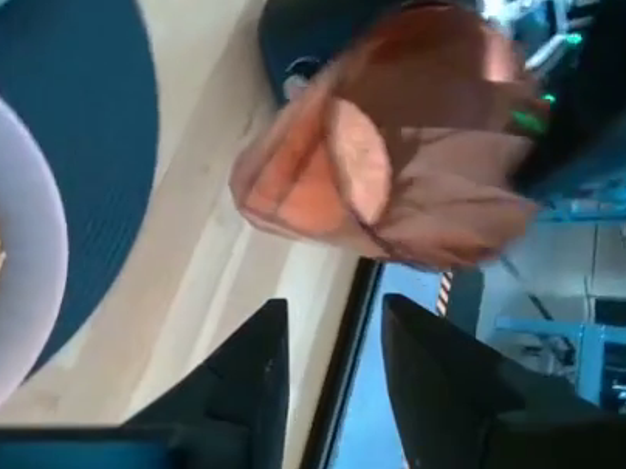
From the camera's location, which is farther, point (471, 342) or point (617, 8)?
point (617, 8)

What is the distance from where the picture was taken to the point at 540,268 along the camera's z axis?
3666 millimetres

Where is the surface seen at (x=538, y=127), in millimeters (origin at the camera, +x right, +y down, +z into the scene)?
(79, -38, 184)

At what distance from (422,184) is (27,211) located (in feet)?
0.586

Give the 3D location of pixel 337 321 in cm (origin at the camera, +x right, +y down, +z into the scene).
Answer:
(2.2, 8.5, 49.3)

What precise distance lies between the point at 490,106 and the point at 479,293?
2.857 meters

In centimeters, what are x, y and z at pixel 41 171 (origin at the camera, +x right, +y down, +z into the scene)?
(-12.2, -2.9, 21.7)

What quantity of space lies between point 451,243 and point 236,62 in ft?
0.939

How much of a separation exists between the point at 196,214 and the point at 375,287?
226 mm

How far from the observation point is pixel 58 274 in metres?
0.225

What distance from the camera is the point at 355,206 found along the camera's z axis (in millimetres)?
168

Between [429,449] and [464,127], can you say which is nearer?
[429,449]

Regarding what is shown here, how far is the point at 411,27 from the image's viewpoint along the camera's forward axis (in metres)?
0.177

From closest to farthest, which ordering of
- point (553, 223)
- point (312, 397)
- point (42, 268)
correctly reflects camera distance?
point (42, 268)
point (312, 397)
point (553, 223)

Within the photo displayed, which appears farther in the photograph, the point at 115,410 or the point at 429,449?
the point at 115,410

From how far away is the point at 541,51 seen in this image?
406mm

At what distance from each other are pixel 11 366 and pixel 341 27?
0.971ft

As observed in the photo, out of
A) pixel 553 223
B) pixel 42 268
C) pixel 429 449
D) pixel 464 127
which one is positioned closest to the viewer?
pixel 429 449

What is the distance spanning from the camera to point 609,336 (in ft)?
9.646

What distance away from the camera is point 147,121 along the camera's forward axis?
334 mm

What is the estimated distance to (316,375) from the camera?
46.7cm

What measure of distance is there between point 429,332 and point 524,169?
0.123 meters

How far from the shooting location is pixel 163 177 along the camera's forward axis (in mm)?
345
